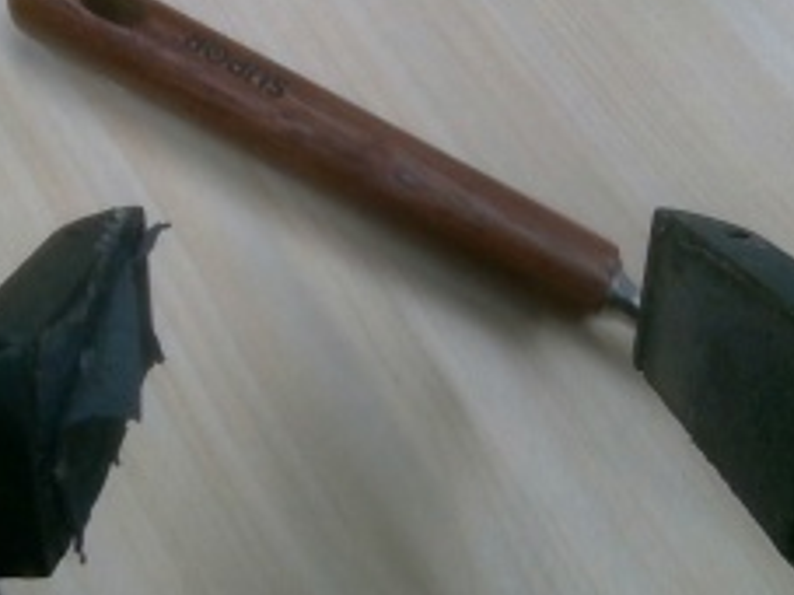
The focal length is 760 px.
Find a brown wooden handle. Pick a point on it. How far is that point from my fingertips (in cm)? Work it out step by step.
Where the fingertips would meet: pixel (387, 247), depth ≈ 11.2 cm
Brown wooden handle: pixel (183, 64), depth ≈ 14.3 cm
Ahead = object depth - fingertip depth = 14.3 - 11.2 = 3.1 cm
Right of the fingertips ≈ -3.6 cm
Down from the fingertips ≈ -3.2 cm
Total distance = sqrt(ahead^2 + right^2 + down^2) = sqrt(3.1^2 + (-3.6)^2 + (-3.2)^2) = 5.7 cm
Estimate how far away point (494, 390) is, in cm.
14.5
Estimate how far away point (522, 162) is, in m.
0.164
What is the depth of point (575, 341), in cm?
15.1
